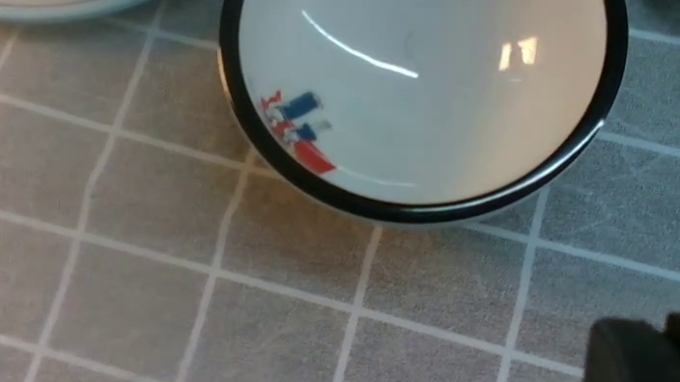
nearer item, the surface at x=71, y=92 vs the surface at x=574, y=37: The surface at x=574, y=37.
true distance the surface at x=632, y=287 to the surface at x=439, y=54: 94 mm.
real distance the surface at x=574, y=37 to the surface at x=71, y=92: 170 mm.
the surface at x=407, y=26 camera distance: 277 mm.
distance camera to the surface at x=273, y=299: 282 mm.
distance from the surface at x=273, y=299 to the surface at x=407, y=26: 97 mm.
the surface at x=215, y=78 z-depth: 302 mm.
